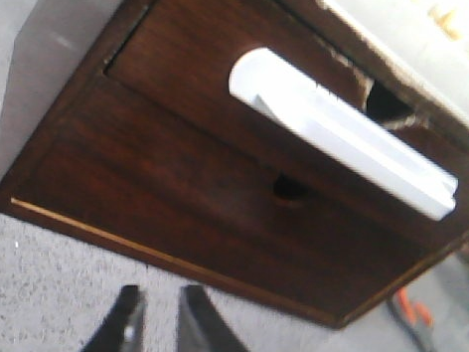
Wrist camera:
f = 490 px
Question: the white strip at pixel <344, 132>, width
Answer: 3.1 centimetres

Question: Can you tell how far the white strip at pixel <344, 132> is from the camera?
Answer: 29.2 centimetres

